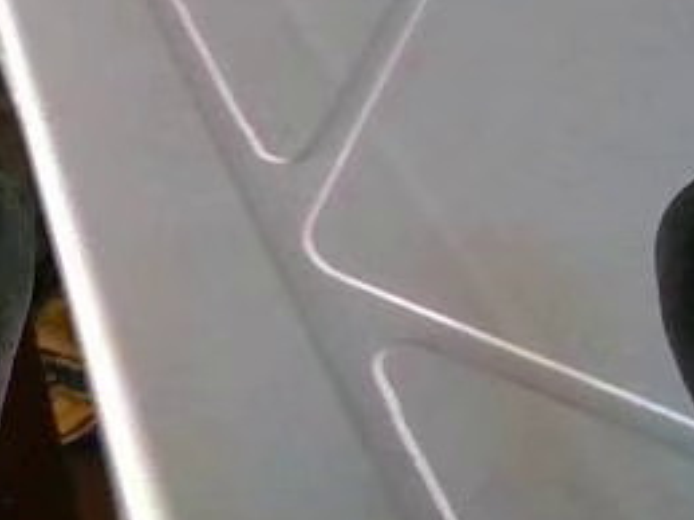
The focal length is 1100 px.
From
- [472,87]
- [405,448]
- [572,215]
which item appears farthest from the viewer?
[472,87]

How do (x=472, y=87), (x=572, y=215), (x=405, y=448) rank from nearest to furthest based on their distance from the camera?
(x=405, y=448) < (x=572, y=215) < (x=472, y=87)

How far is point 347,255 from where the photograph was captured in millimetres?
152

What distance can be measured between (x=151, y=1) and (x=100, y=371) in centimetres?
8.5

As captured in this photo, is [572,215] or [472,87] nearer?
[572,215]

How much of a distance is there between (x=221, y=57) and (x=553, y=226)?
6.6cm

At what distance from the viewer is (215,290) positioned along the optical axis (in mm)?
147

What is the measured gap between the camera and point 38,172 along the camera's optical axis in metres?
0.169

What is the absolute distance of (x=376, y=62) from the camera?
0.186m

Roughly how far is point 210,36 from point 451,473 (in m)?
0.097

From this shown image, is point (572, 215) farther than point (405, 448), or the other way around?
point (572, 215)

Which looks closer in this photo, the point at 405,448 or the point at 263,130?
the point at 405,448

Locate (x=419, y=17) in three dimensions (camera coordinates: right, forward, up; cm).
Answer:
(1.3, 19.6, 4.4)

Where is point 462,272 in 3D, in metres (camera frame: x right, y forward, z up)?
(0.016, 0.151, -0.001)

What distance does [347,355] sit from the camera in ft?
0.458

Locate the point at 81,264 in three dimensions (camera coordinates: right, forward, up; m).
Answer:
(-0.038, 0.153, 0.000)

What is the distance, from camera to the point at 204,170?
0.540 ft

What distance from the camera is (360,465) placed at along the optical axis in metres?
0.128

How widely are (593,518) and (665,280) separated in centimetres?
3.3

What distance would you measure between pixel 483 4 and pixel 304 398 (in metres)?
0.097

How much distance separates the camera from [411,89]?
180 millimetres

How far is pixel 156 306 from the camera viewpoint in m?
0.145

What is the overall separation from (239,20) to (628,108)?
7.0 cm
